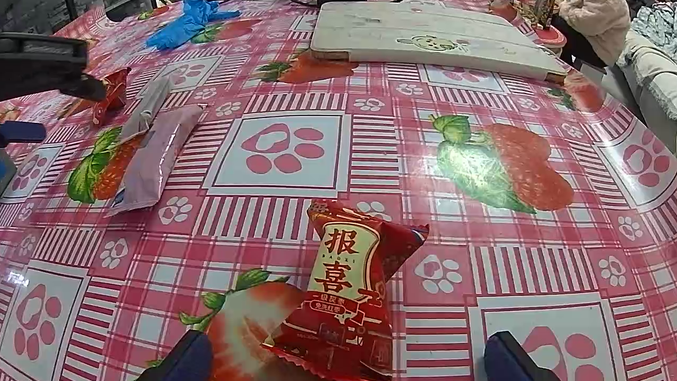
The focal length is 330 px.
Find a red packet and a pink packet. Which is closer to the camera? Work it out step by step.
Red packet: at (338, 335), depth: about 9.3 cm
Pink packet: at (145, 180), depth: about 13.9 cm
Compare the depths: 9.3 < 13.9
Closer: red packet
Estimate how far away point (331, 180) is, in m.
0.156
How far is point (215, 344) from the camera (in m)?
0.109
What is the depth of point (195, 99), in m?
0.210
